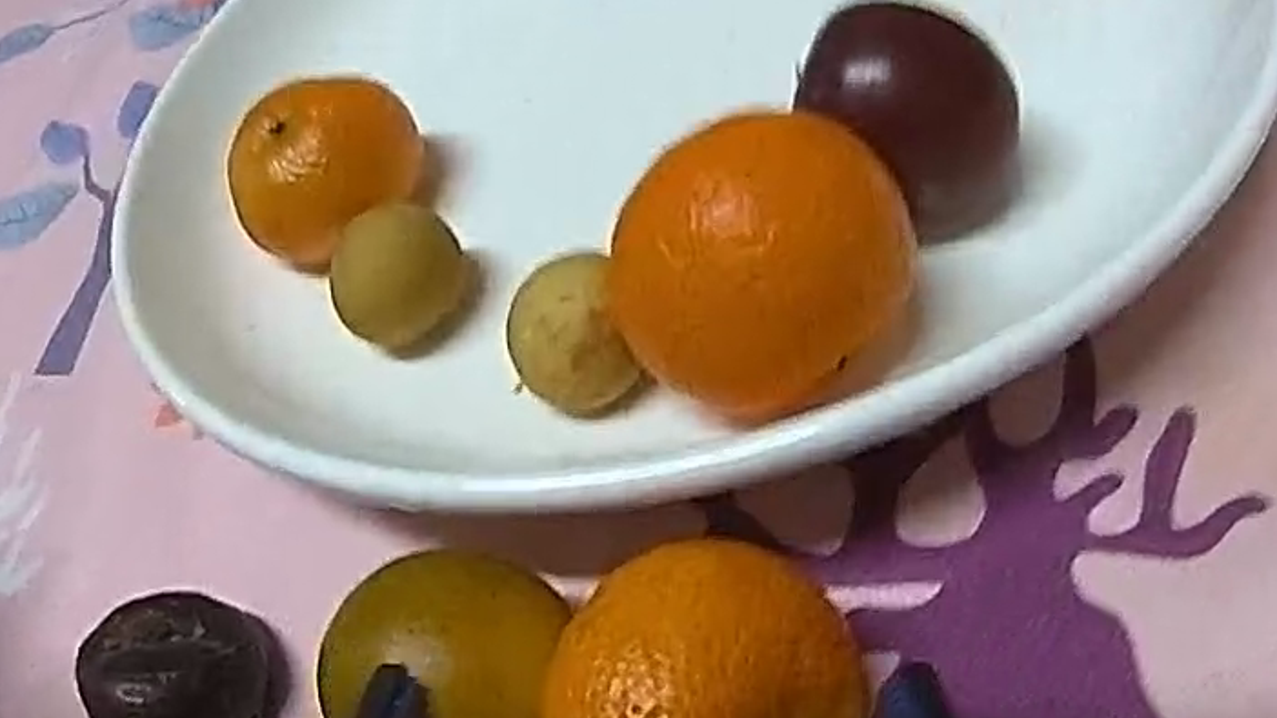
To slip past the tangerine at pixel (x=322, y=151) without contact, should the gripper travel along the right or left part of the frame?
Right.
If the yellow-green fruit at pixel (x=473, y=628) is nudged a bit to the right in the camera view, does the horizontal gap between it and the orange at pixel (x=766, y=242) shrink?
Yes.
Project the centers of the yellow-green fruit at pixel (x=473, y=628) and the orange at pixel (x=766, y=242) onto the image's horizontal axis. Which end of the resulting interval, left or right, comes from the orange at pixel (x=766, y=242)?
Right.
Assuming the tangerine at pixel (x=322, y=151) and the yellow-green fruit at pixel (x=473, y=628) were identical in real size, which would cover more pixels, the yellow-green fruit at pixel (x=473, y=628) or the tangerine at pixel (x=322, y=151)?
The yellow-green fruit.
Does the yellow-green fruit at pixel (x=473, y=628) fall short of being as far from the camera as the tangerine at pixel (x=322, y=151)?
Yes.
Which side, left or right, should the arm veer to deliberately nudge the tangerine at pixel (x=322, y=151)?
Left.
